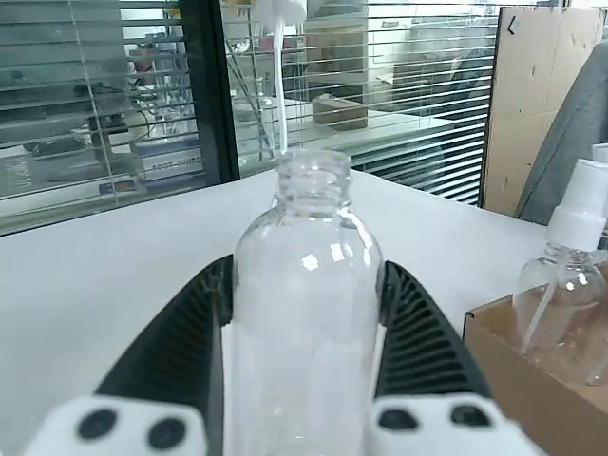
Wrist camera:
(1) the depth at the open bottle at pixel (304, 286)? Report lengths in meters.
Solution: 0.117 meters
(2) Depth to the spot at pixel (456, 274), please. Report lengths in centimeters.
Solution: 42.6 centimeters
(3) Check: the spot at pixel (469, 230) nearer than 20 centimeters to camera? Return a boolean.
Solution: false
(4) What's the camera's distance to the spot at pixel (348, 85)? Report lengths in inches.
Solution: 37.1 inches
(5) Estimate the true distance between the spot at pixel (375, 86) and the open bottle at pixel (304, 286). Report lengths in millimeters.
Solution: 931 millimeters
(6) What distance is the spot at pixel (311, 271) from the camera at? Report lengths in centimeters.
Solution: 11.7 centimeters
